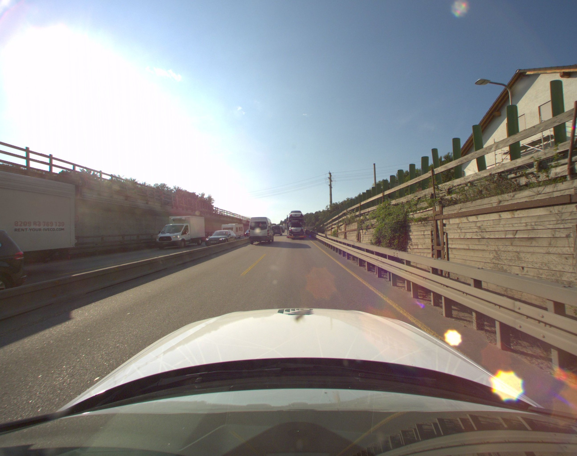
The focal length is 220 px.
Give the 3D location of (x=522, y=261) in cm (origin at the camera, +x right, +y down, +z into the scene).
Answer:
(377, 56, 355)

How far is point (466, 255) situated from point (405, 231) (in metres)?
2.38

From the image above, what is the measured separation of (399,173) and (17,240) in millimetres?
11068

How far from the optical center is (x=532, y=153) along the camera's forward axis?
141 inches

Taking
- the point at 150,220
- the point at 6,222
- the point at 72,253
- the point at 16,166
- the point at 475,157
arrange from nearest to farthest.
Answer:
the point at 475,157 → the point at 6,222 → the point at 72,253 → the point at 16,166 → the point at 150,220

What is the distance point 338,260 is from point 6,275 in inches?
393

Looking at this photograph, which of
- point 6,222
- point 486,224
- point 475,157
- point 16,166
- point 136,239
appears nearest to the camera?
point 486,224

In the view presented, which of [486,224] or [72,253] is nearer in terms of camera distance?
[486,224]

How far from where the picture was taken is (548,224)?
3.17 meters

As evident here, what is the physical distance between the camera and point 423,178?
6472mm

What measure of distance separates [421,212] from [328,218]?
19160 mm

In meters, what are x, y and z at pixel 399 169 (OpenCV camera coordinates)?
(4.08, -2.15, 8.22)

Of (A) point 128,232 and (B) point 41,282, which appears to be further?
(A) point 128,232

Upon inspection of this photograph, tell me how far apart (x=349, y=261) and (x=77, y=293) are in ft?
29.1

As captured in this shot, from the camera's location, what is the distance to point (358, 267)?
842 centimetres

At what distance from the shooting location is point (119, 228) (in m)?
20.1

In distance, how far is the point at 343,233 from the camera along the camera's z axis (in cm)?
1534

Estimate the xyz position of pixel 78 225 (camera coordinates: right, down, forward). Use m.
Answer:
(-8.96, -0.03, 9.02)

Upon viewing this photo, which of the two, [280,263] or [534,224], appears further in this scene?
[280,263]

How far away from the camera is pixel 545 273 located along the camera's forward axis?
3.20 meters

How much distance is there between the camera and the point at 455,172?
560cm

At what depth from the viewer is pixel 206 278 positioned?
6.88 meters

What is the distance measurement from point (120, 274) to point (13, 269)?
1985mm
